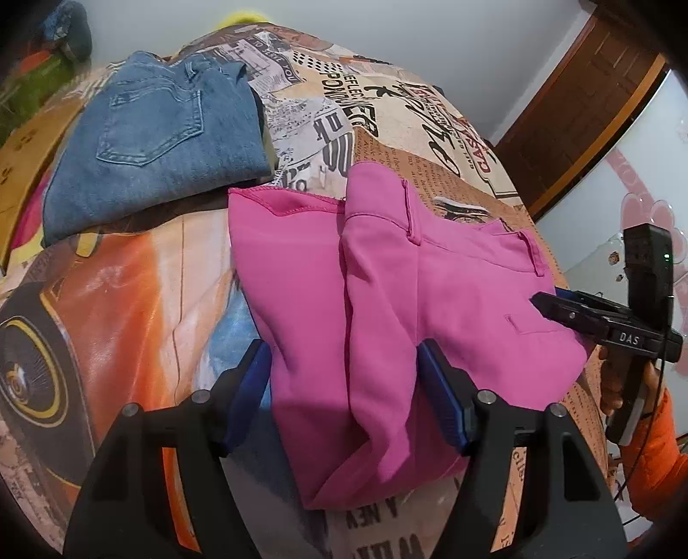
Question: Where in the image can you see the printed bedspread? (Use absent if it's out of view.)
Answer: (128,280)

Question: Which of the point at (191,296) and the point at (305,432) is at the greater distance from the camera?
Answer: point at (191,296)

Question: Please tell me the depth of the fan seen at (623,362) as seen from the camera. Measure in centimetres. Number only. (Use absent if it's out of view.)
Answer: absent

